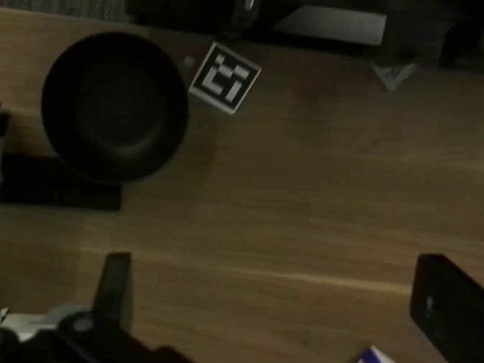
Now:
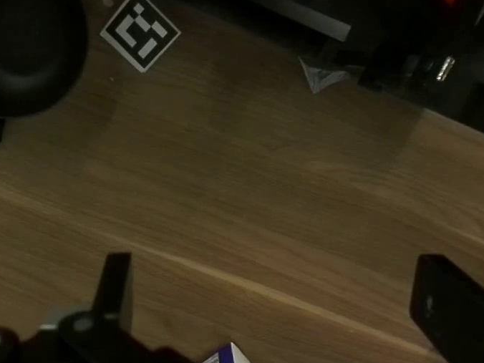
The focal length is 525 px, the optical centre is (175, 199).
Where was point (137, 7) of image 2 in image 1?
[219, 58]
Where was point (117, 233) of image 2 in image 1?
[238, 265]
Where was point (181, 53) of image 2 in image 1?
[263, 87]
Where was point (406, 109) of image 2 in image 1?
[480, 83]
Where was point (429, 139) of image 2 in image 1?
out of view
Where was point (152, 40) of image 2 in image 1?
[236, 83]
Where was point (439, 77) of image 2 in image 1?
out of view
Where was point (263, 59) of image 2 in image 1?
[337, 73]
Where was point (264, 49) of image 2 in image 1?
[335, 65]
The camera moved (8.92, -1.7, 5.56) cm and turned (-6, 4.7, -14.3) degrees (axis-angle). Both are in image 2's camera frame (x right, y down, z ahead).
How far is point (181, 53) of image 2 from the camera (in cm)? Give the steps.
In image 1: (263, 87)
Lens distortion: small
Without the rotation = (263, 87) rotated by (6, -4.7, 14.3) degrees = (253, 51)
Shift in x = 253 - 181 = 72 px
Pixels from centre = 253 - 175 = 78 px
Depth = (focal length · move right - pixels from centre · move ahead) / shift = (525 · 8.92 - 78 · 5.56) / 72 = (4683 - 433.68) / 72 = 4249.32 / 72 = 59.0 cm
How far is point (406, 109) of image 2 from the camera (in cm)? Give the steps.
In image 1: (480, 83)
Lens distortion: small
Without the rotation = (480, 83) rotated by (6, -4.7, 14.3) degrees = (456, 104)
Shift in x = 456 - 406 = 50 px
Pixels from centre = 456 - 175 = 281 px
Depth = (focal length · move right - pixels from centre · move ahead) / shift = (525 · 8.92 - 281 · 5.56) / 50 = (4683 - 1562.36) / 50 = 3120.64 / 50 = 62.4 cm
